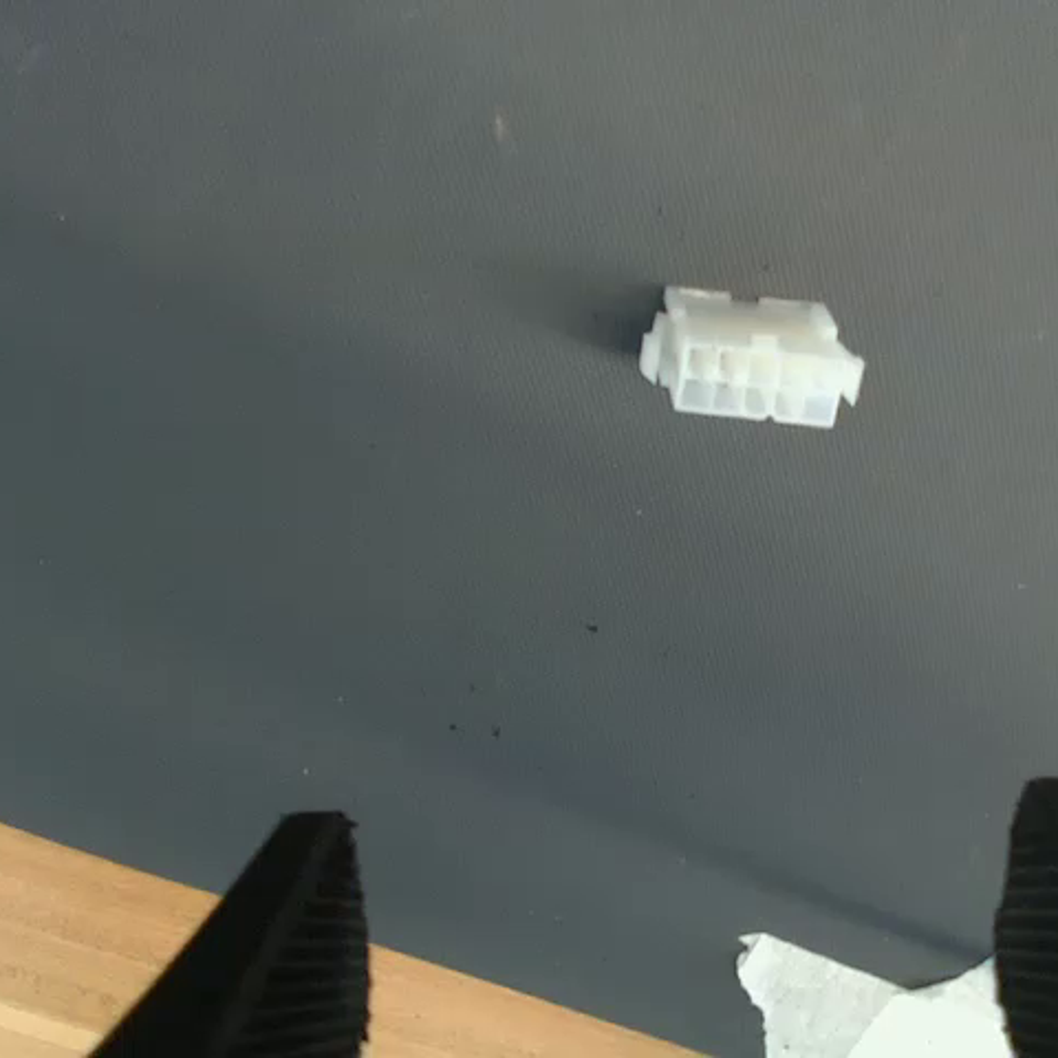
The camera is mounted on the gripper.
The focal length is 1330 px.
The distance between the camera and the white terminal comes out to seven inches.
